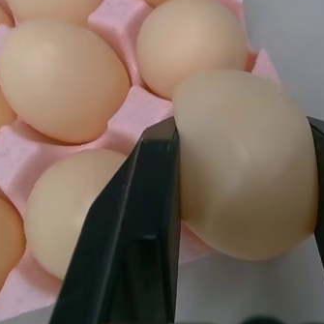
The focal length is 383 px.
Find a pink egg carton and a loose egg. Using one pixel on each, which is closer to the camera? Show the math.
Pink egg carton: at (138, 109), depth ≈ 11.7 cm
Loose egg: at (244, 161), depth ≈ 8.0 cm
Compare the depths: 8.0 < 11.7
Closer to the camera: loose egg
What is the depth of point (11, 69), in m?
0.115
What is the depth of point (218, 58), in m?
0.112
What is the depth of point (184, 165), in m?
0.087
